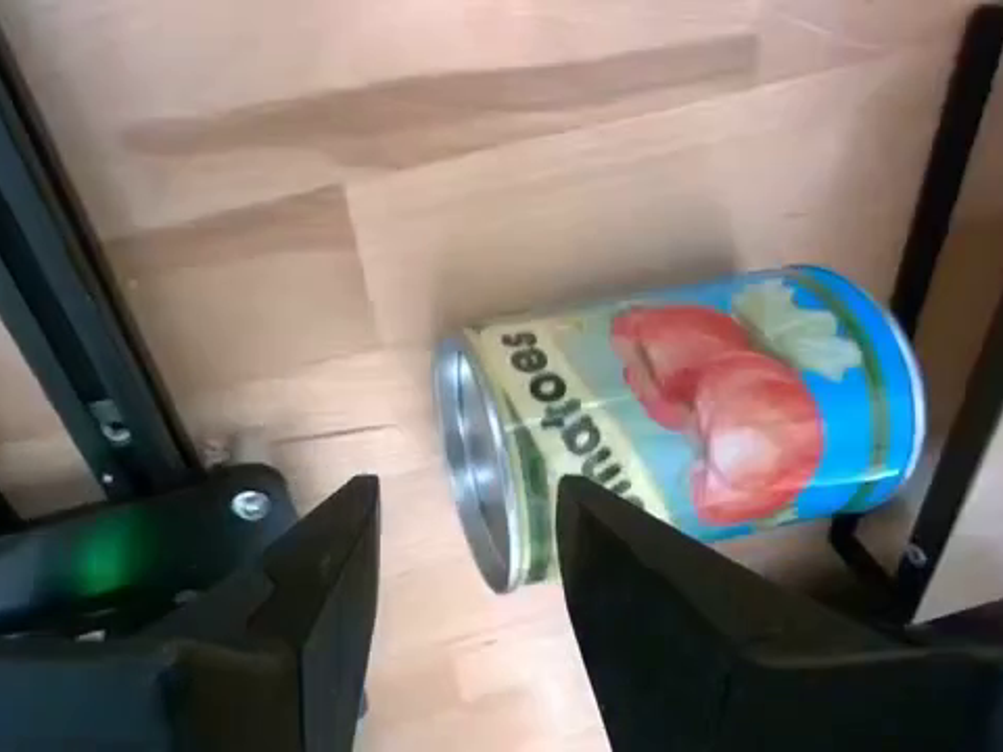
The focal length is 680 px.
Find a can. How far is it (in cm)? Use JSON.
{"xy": [719, 395], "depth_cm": 14.3}
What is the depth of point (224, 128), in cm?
14.9
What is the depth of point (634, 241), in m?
0.185
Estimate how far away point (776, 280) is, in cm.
16.3
